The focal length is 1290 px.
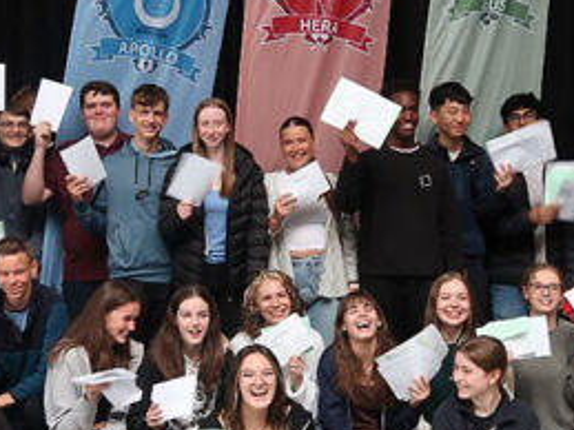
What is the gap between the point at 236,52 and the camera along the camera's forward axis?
6992mm

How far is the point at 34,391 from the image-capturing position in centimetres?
476

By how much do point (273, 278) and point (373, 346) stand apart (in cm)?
44

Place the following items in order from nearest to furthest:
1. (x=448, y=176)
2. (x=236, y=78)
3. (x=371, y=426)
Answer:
(x=371, y=426), (x=448, y=176), (x=236, y=78)

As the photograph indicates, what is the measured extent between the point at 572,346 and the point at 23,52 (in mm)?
3263

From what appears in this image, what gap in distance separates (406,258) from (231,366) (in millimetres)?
1178

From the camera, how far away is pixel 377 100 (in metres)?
5.10

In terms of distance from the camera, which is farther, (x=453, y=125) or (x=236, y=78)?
(x=236, y=78)

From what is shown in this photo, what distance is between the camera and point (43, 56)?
6.67 m

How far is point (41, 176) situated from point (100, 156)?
256 mm

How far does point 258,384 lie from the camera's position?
13.6ft

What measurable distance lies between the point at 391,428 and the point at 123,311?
1.04m

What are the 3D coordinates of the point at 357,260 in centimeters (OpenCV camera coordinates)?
(30, 19, 542)

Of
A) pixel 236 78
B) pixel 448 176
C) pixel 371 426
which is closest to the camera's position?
pixel 371 426

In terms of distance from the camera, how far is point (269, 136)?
19.5 feet

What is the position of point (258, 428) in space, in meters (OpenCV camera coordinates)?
(-0.09, 0.71, 4.25)

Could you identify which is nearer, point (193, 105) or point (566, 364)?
point (566, 364)

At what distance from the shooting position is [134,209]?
5075 millimetres

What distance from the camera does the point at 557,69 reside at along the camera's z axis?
7.18 meters

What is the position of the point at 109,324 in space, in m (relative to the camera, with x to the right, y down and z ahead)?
(-0.63, 0.39, 4.58)

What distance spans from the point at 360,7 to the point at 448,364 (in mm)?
2102

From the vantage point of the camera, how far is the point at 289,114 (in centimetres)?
594

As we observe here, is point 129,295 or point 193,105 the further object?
point 193,105
